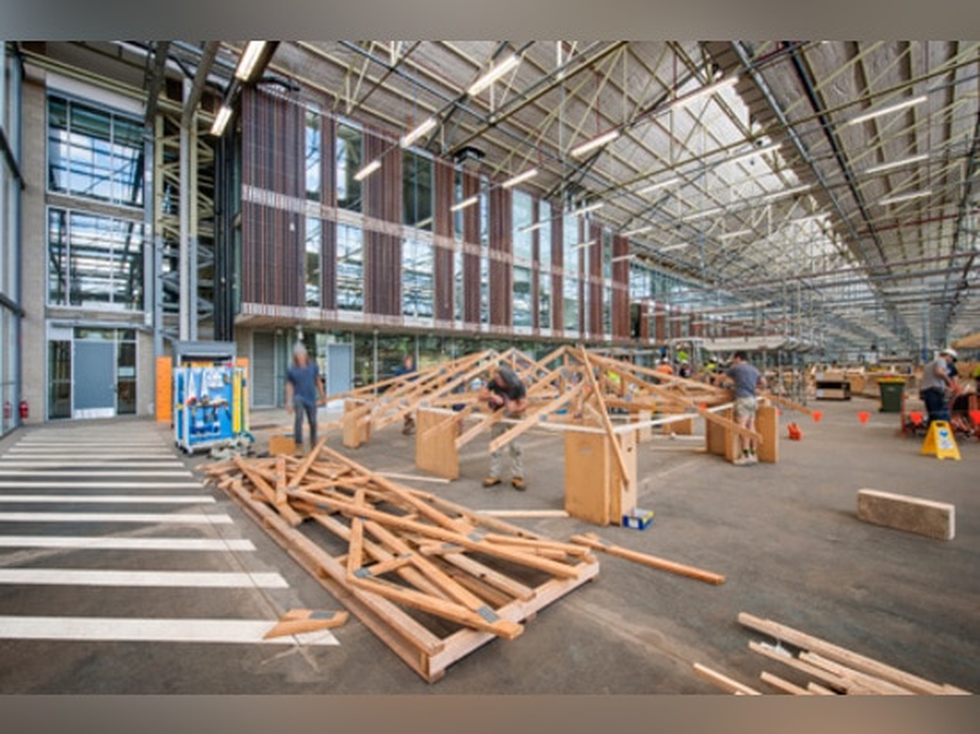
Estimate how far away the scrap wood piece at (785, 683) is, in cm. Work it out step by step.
Edge pixels: (760, 673), (813, 694)
Real size ~ 30.0 cm
Size in pixels = sqrt((813 - 760)**2 + (694 - 673)**2) = 57 px
Focal length ~ 400 px
Distance from the camera = focal length * real size / size in pixels = 400 * 30.0 / 57 = 210.5 cm
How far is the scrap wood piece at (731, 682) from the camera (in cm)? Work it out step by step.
Edge pixels: (693, 663), (760, 695)
Real size ~ 39.0 cm
Size in pixels = sqrt((760 - 693)**2 + (695 - 663)**2) = 74 px
Distance from the camera = focal length * real size / size in pixels = 400 * 39.0 / 74 = 210.8 cm
